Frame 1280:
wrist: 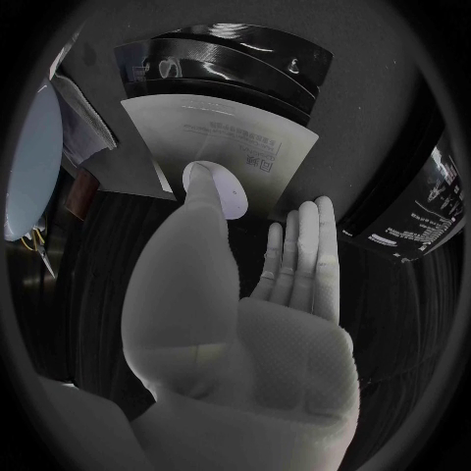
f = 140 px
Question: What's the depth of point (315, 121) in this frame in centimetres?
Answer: 6.6 cm

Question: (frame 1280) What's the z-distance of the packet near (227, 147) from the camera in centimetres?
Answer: 9.2 cm

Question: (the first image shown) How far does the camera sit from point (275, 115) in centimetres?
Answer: 6.3 cm

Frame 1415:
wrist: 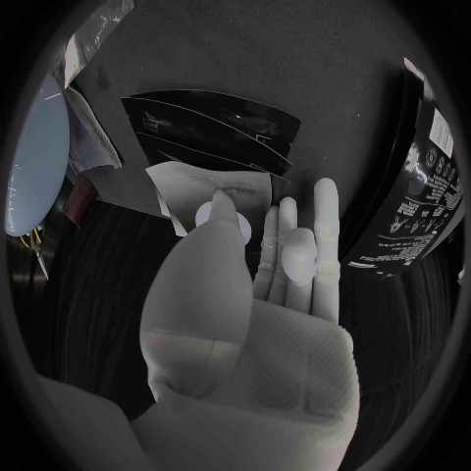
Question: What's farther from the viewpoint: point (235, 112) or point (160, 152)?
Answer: point (160, 152)

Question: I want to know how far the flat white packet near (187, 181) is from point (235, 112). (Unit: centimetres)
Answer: 7.2 cm

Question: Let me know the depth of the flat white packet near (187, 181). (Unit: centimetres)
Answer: 12.3 cm

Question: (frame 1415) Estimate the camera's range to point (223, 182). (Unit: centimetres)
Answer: 11.6 cm

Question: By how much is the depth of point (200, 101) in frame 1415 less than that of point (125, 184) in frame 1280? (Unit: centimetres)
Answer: 14.5 cm

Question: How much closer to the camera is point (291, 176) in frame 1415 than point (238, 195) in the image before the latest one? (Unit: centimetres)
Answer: 3.2 cm

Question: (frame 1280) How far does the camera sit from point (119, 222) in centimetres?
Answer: 69.2 cm

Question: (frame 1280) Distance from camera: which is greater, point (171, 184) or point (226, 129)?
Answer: point (171, 184)

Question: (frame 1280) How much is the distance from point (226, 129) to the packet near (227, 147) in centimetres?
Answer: 1.4 cm

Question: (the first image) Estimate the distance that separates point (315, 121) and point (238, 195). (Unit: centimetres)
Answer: 9.0 cm

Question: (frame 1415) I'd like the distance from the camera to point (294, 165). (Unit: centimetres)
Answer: 9.6 cm

